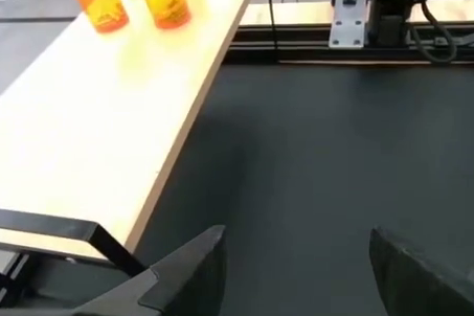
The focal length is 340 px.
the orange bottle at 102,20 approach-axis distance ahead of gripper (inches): 11
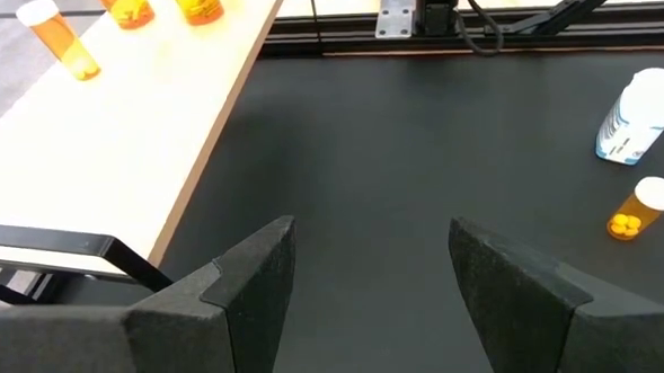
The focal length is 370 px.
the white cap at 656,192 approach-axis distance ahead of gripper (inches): 6
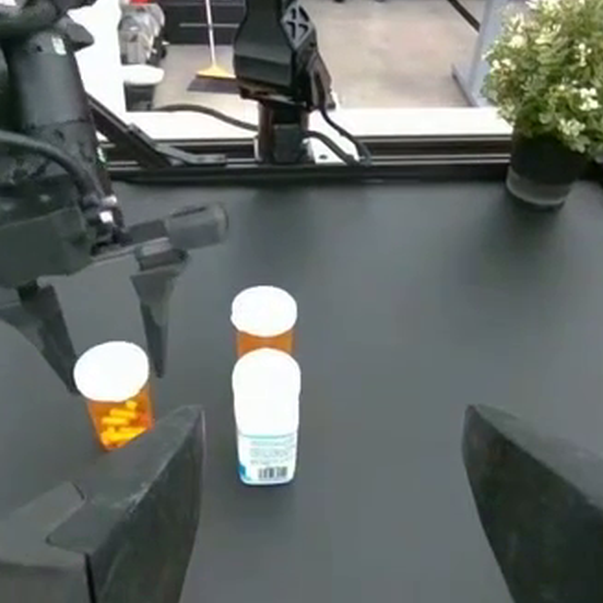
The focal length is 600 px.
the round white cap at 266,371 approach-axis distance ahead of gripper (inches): 9
